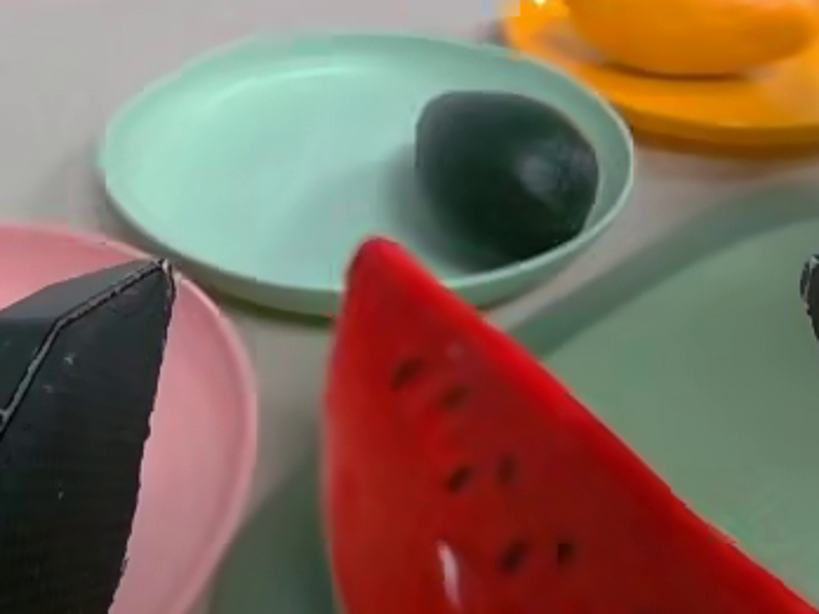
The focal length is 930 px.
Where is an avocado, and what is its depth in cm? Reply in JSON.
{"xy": [509, 170], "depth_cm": 29.1}
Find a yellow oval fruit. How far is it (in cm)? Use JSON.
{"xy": [671, 10], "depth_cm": 41.0}
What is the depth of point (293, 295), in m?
0.27
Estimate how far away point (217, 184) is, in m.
0.35
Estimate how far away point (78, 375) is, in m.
0.08
